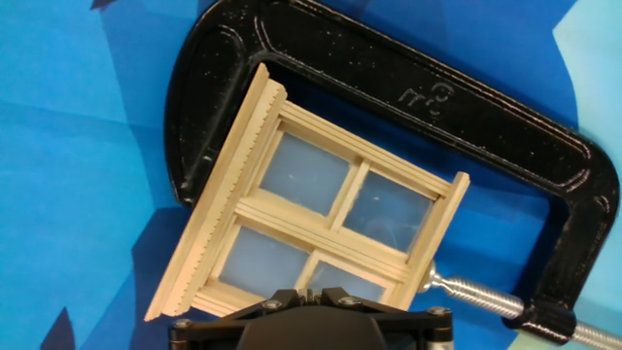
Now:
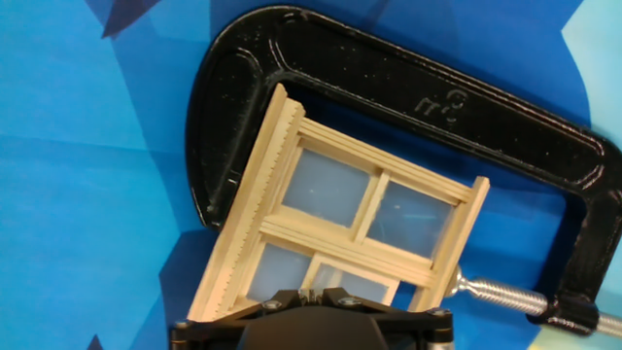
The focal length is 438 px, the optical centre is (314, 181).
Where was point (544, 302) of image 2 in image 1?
[520, 306]
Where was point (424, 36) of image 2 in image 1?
[412, 27]
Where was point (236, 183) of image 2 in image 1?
[212, 160]
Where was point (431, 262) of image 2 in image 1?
[406, 256]
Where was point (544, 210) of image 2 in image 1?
[527, 212]
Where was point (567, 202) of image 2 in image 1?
[550, 205]
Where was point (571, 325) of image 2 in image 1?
[547, 331]
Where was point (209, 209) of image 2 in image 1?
[183, 185]
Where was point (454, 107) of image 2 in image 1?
[438, 100]
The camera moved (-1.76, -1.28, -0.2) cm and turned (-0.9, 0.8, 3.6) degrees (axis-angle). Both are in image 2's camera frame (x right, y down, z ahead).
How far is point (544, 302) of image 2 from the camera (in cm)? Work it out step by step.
Same point in image 1: (520, 306)
Lens distortion: small
Corrected for the turn = (520, 306) rotated by (0.9, -0.8, -3.6) degrees = (519, 285)
Parallax in x = 519 - 544 = -25 px
Pixels from centre = 519 - 314 = 205 px
Depth = (focal length * move right - pixels from centre * move ahead) / parallax = (438 * (-1.76) - 205 * (-0.2)) / (-25) = (-770.88 - (-41)) / (-25) = -729.88 / (-25) = 29.2 cm
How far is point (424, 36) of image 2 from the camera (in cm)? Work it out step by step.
Same point in image 1: (412, 27)
Lens distortion: small
Corrected for the turn = (412, 27) rotated by (0.9, -0.8, -3.6) degrees = (396, 14)
Parallax in x = 396 - 424 = -28 px
Pixels from centre = 396 - 314 = 82 px
Depth = (focal length * move right - pixels from centre * move ahead) / parallax = (438 * (-1.76) - 82 * (-0.2)) / (-28) = (-770.88 - (-16.4)) / (-28) = -754.48 / (-28) = 26.9 cm
